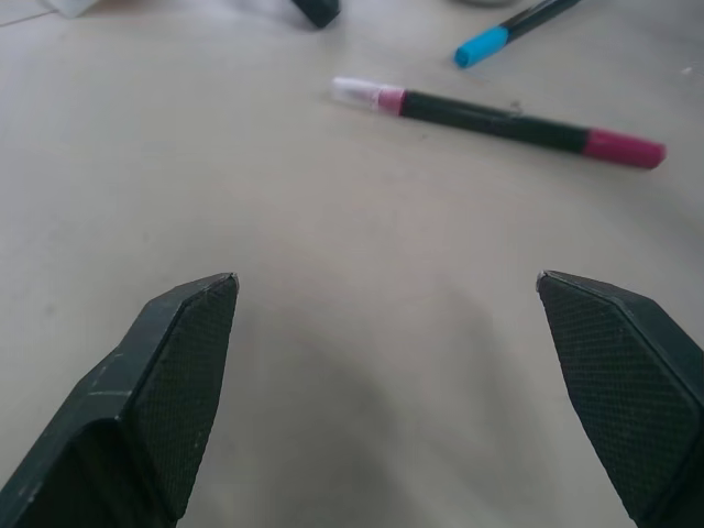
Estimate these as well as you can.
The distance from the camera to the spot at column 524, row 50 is 22.3 cm.
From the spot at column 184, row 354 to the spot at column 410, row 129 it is 14.3 cm.
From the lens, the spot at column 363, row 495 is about 9.8 cm away.
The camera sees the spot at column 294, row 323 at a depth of 12.2 cm.
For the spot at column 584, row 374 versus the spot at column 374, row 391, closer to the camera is the spot at column 584, row 374.
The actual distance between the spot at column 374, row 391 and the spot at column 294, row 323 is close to 2.9 cm.
